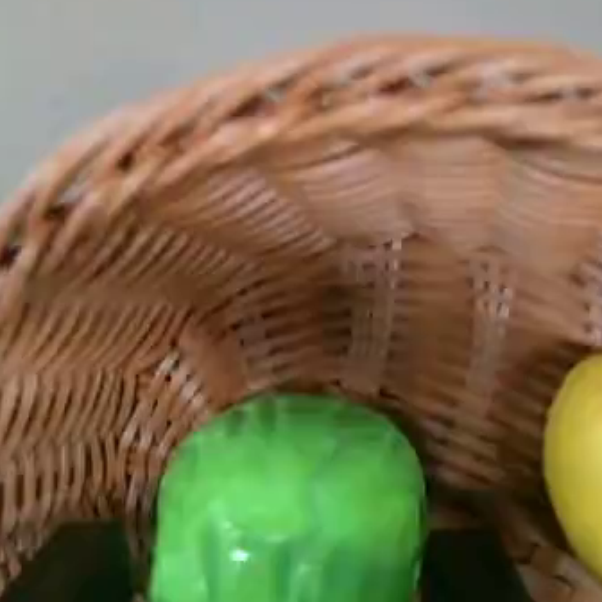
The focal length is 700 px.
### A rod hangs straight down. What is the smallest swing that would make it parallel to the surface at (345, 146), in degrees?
21°

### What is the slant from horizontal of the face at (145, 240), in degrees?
71°

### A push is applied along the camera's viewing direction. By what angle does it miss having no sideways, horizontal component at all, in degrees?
8°

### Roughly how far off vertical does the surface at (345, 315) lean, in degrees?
79°

